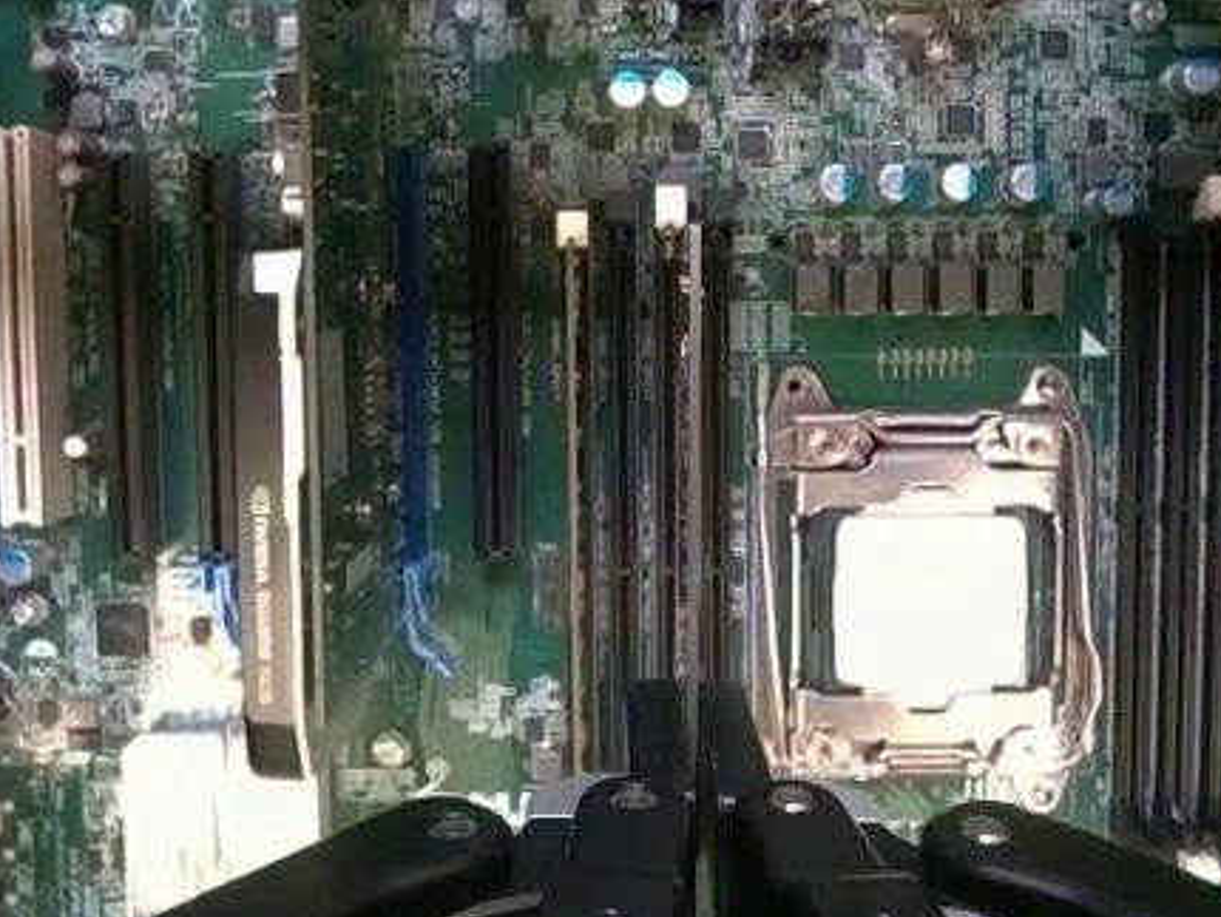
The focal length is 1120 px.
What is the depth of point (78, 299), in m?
0.249
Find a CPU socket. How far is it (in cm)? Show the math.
Location: (924, 643)
Edge pixels: (925, 413), (925, 773)
Apparent size = 773 - 413 = 360 px
True size ≈ 8.1 cm
Distance from the camera = focal length * true size / apparent size = 1120 * 8.1 / 360 = 25.2 cm
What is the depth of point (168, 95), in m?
0.249
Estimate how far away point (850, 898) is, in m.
0.088
